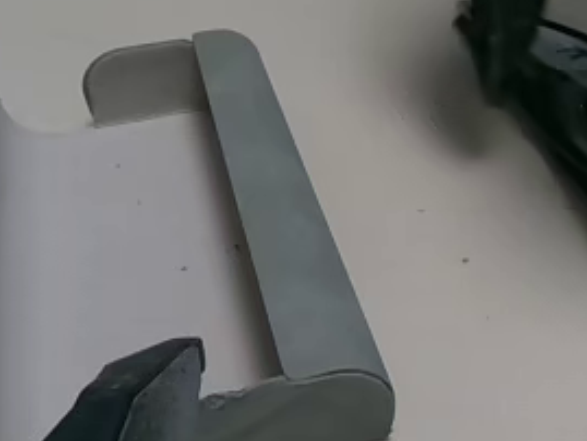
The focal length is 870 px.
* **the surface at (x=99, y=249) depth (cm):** 24.5
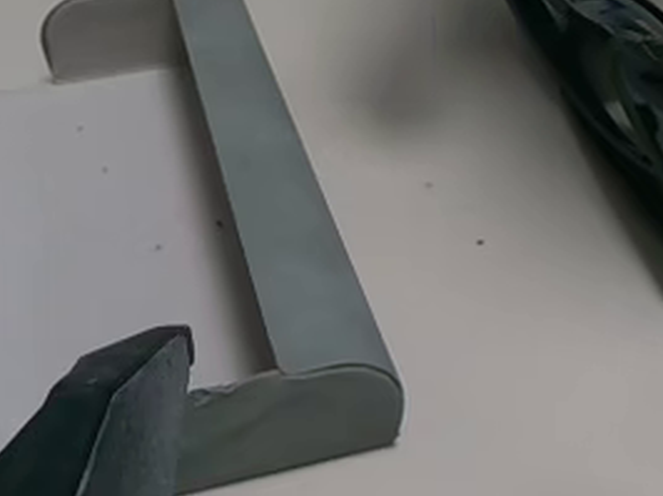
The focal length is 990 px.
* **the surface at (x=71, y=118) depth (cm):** 27.5
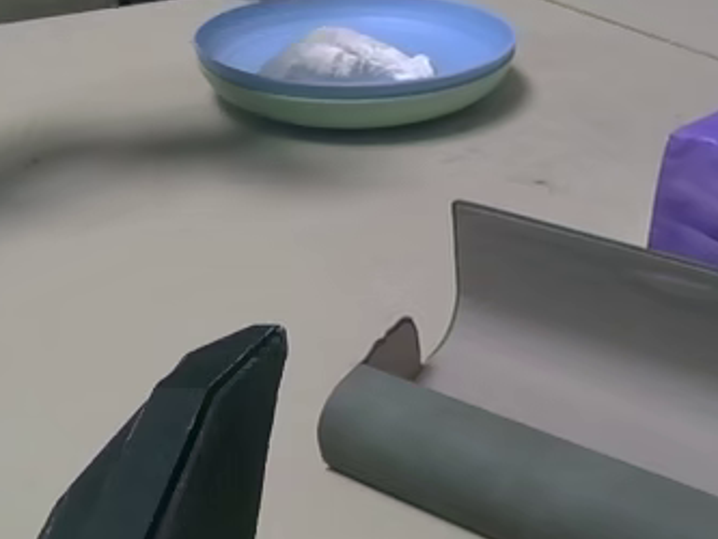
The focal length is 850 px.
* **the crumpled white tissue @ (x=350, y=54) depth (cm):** 45.1
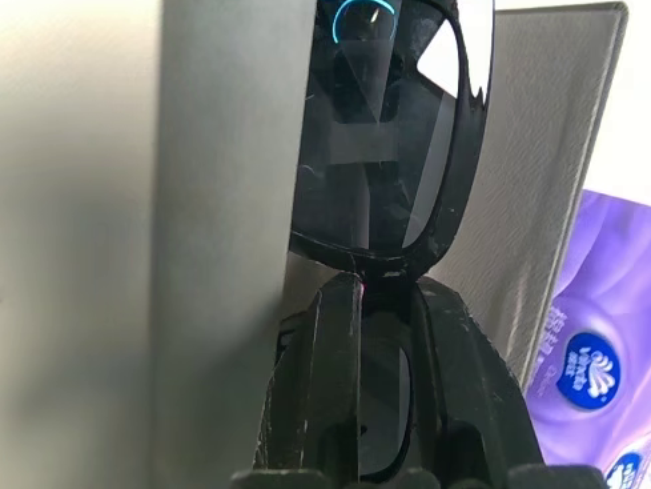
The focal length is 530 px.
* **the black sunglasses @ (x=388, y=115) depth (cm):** 11.1
